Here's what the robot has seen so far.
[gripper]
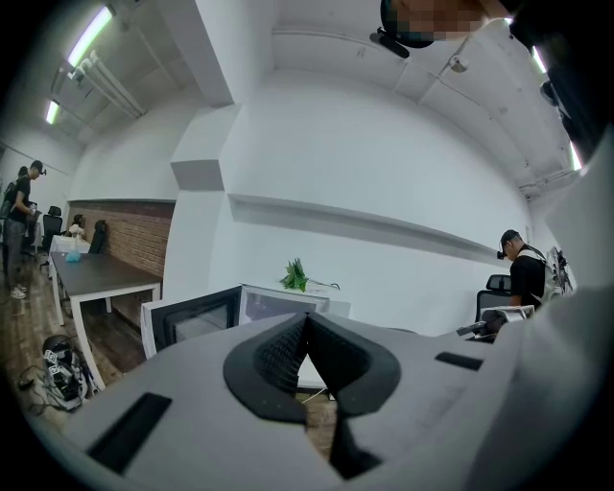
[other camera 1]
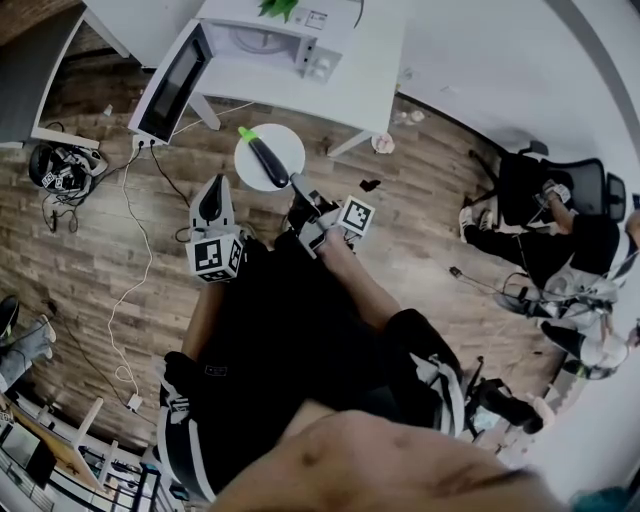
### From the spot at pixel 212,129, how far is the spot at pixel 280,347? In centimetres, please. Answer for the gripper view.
117.1

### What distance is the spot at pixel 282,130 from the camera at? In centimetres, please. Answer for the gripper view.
88.0

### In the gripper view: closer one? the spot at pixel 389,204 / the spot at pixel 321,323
spot at pixel 321,323

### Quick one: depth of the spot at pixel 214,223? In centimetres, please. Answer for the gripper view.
78.9

